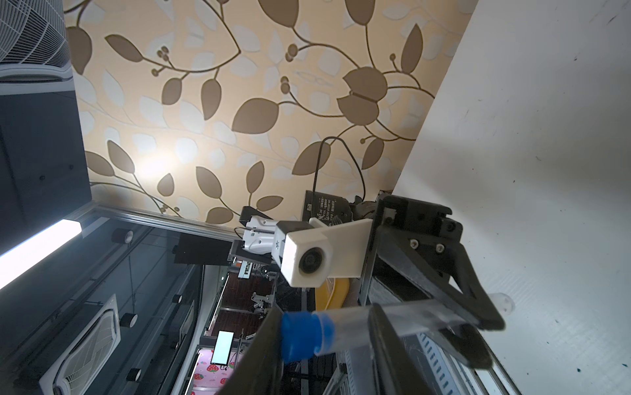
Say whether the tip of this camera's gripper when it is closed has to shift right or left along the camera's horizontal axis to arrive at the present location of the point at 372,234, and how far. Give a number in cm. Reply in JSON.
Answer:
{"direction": "right", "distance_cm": 4.6}

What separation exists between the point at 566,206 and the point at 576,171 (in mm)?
42

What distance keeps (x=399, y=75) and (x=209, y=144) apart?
599 mm

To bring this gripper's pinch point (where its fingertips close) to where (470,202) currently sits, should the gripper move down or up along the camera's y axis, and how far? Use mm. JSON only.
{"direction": "up", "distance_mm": 34}

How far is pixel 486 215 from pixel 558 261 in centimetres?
11.3

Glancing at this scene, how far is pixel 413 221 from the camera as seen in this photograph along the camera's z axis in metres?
0.20

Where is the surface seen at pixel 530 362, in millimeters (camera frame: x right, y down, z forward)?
(270, 204, 285)

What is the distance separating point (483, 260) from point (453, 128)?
270 mm

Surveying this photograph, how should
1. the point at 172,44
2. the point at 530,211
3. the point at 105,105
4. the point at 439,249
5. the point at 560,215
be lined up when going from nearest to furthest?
the point at 439,249, the point at 560,215, the point at 530,211, the point at 172,44, the point at 105,105

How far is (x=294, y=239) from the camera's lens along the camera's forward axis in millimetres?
166

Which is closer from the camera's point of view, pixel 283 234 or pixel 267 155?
pixel 283 234

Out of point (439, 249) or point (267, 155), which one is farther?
point (267, 155)

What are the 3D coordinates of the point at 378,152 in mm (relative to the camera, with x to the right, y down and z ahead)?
(193, -126, 736)

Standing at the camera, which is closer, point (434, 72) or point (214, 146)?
point (434, 72)

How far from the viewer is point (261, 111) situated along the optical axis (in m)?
0.65

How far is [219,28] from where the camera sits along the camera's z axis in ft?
1.81

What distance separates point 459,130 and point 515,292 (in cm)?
30.4

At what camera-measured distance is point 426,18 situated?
57.4 cm

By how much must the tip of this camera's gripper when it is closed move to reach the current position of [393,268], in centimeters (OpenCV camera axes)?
(5.4, 0.1, 7.1)

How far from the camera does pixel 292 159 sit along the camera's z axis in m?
0.73

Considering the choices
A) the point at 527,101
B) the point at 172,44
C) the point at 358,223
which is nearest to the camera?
the point at 358,223

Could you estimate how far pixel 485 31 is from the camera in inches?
18.09

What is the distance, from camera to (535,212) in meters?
0.31

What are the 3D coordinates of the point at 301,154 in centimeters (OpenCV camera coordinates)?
(-6.1, -12.0, 72.3)

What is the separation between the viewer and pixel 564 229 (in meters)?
0.28

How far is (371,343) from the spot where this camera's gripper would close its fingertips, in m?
0.02

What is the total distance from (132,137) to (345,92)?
0.66 m
